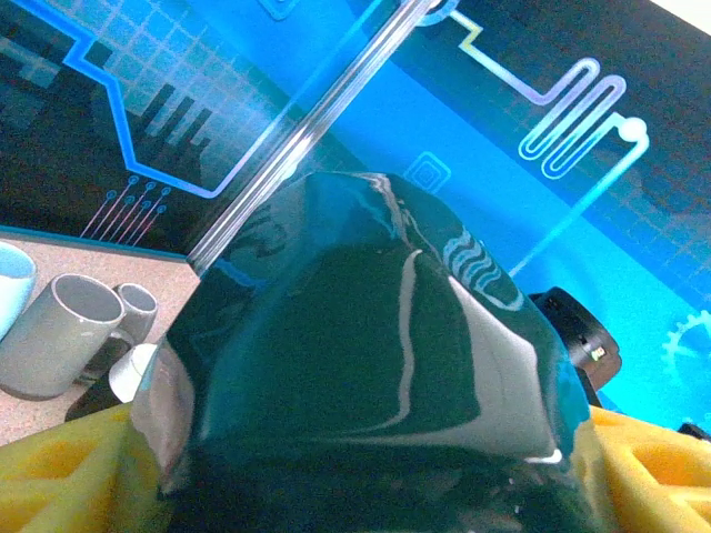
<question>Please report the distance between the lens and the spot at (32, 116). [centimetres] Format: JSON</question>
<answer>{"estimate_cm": 54.9}</answer>
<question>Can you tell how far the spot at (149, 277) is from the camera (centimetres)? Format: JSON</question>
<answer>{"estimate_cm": 77.7}</answer>
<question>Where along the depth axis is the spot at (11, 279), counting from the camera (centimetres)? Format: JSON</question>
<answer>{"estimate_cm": 40.2}</answer>
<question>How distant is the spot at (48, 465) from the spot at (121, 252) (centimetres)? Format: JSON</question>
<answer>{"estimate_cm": 81.4}</answer>
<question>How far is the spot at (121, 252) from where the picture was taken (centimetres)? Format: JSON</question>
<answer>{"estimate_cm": 78.7}</answer>
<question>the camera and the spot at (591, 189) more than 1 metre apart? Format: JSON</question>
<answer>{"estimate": false}</answer>
